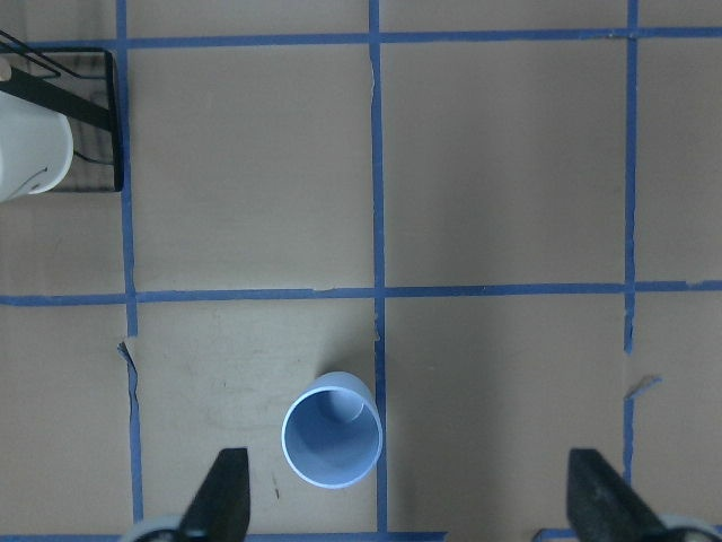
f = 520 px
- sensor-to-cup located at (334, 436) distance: 491 mm
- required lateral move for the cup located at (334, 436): left
